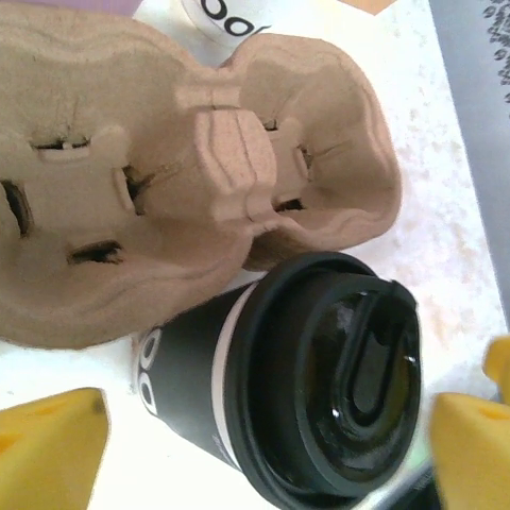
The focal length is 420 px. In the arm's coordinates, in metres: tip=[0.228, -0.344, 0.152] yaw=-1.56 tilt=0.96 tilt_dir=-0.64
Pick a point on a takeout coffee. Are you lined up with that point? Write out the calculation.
Takeout coffee: pixel (294, 394)
Where the gripper would land if it went straight down: (73, 386)
Offset right in the picture ~ 0.021 m
Offset up in the picture ~ 0.002 m
Picture right, in the arm's axes = (cos(yaw), sin(yaw)) = (cos(-1.56), sin(-1.56)) = (0.011, -1.000)
Picture up, in the arm's axes = (-sin(yaw), cos(yaw)) = (1.000, 0.011)
Move = offset right * picture right + offset up * picture up = 0.021 * (0.011, -1.000) + 0.002 * (1.000, 0.011) = (0.002, -0.021) m
New position = tip + move = (0.228, -0.344) + (0.002, -0.021) = (0.230, -0.365) m
Distance to move = sqrt(0.002**2 + (-0.021)**2) = 0.021 m
Lined up (within 0.02 m)? 0.021 >= 0.02, so no
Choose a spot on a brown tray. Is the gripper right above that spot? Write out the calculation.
Brown tray: pixel (147, 159)
Where the gripper would land if it went straight down: (73, 386)
Offset right in the picture ~ 0.000 m
Offset up in the picture ~ 0.092 m
Picture right, in the arm's axes = (cos(yaw), sin(yaw)) = (cos(-1.56), sin(-1.56)) = (0.011, -1.000)
Picture up, in the arm's axes = (-sin(yaw), cos(yaw)) = (1.000, 0.011)
Move = offset right * picture right + offset up * picture up = 0.000 * (0.011, -1.000) + 0.092 * (1.000, 0.011) = (0.092, 0.001) m
New position = tip + move = (0.228, -0.344) + (0.092, 0.001) = (0.320, -0.343) m
Distance to move = sqrt(0.092**2 + 0.001**2) = 0.092 m
Lined up (within 0.02 m)? 0.092 >= 0.02, so no
